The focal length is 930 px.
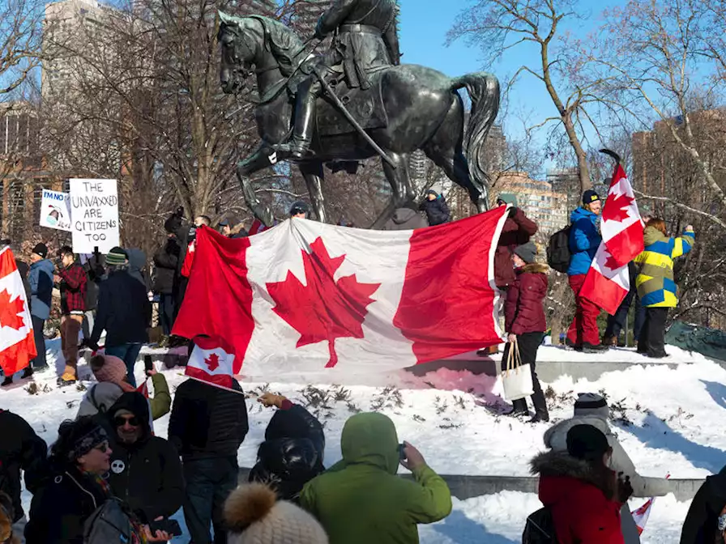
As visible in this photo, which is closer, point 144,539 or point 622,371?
point 144,539

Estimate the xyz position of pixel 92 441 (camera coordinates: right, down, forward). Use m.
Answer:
(-1.14, 0.72, 3.88)

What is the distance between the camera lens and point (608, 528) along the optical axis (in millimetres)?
3694

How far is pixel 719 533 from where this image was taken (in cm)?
388

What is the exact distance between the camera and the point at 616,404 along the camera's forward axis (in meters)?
10.1

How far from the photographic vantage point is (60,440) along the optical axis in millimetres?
3921

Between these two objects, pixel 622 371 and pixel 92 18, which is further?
pixel 92 18

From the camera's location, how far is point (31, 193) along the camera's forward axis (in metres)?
37.9

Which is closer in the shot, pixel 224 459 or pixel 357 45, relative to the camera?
pixel 224 459

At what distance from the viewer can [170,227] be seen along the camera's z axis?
37.6 feet

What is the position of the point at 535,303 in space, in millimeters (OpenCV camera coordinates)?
(1659, 301, 9008)

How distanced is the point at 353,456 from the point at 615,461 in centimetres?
137

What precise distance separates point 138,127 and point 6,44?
527 centimetres

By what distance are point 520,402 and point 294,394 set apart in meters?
2.39

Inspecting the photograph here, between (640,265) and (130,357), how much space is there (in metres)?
6.39

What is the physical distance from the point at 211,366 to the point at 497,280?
17.1ft

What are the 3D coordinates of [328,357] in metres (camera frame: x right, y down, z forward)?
(-0.36, 0.90, 9.70)

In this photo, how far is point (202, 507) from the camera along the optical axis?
5.56 metres

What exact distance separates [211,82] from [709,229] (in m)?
18.3

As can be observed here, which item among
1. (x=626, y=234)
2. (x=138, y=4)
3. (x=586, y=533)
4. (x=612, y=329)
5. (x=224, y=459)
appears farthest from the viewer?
(x=138, y=4)

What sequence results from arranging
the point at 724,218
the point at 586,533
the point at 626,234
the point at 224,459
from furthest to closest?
the point at 724,218
the point at 626,234
the point at 224,459
the point at 586,533

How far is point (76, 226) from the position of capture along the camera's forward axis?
516 inches

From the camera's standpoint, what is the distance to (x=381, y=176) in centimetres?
3403
